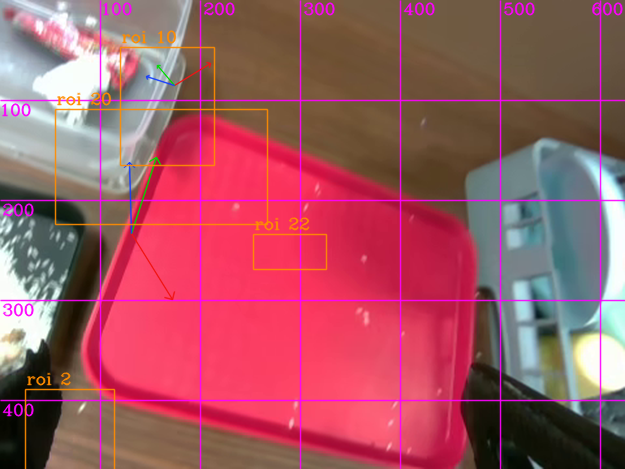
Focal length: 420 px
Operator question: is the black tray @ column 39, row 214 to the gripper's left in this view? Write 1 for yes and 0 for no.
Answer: 1
